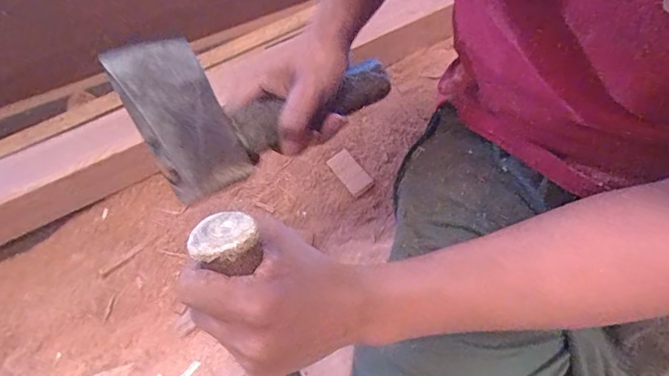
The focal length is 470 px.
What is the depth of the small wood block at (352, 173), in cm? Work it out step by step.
Endpoints: (335, 154), (366, 191)
True size ≈ 7.3 cm
Size in pixels = √((366 - 335)² + (191 - 154)²) = 48 px
Depth = focal length · true size / size in pixels = 470 · 7.3 / 48 = 71.5 cm
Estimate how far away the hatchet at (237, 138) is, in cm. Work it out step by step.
Endpoints: (110, 82), (391, 82)
True size ≈ 23.4 cm
Size in pixels = 391 - 110 = 281 px
Depth = focal length · true size / size in pixels = 470 · 23.4 / 281 = 39.1 cm
